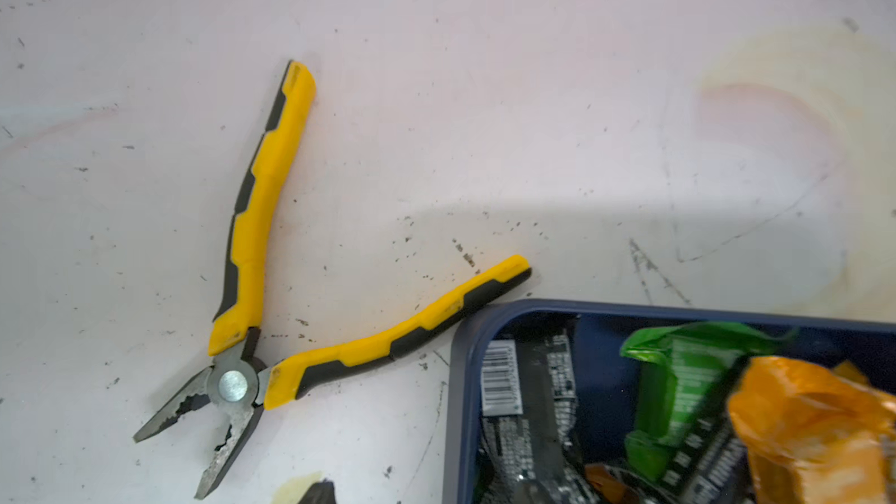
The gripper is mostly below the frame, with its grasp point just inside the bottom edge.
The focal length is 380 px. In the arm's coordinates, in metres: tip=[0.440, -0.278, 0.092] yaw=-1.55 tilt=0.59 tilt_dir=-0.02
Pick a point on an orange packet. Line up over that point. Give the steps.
Orange packet: pixel (812, 421)
Going straight down, the gripper lands at: (421, 430)
Error right in the picture: about 0.138 m
Error up in the picture: about 0.011 m
Picture right, in the arm's axes = (cos(yaw), sin(yaw)) = (cos(-1.55), sin(-1.55)) = (0.021, -1.000)
Picture up, in the arm's axes = (-sin(yaw), cos(yaw)) = (1.000, 0.021)
Move = error right * picture right + error up * picture up = 0.138 * (0.021, -1.000) + 0.011 * (1.000, 0.021) = (0.014, -0.138) m
Goal = tip + move = (0.440, -0.278) + (0.014, -0.138) = (0.454, -0.416) m
Length of the move = sqrt(0.014^2 + (-0.138)^2) = 0.139 m
Lined up before moving (within 0.02 m)? 0.139 >= 0.02, so no
